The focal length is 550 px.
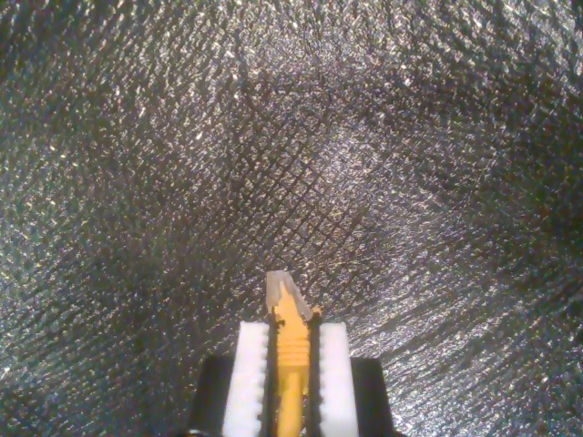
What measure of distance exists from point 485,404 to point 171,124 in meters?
0.25

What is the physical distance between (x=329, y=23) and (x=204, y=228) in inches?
5.60

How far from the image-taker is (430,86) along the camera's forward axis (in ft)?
1.07

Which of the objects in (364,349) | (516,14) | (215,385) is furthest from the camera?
(516,14)

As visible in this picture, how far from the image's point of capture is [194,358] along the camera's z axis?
1.097 feet

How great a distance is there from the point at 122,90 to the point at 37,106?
5.2 cm

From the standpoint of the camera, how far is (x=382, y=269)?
0.33 m

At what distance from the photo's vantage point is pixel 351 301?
1.088 ft

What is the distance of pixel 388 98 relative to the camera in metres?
0.33

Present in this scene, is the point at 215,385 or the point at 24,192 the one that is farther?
the point at 24,192

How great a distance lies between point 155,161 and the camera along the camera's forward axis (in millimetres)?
333

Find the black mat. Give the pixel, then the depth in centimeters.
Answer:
(273, 137), 33.1 centimeters

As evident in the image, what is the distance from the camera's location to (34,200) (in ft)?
1.10

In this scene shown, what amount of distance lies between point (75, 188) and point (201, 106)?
0.297ft

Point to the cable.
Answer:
(292, 363)

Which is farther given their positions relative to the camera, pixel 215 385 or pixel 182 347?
pixel 182 347

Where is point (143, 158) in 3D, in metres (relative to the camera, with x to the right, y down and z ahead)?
(-0.093, -0.034, 0.333)

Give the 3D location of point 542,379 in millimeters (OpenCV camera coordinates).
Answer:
(144, 96, 329)

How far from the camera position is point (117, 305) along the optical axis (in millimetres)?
336
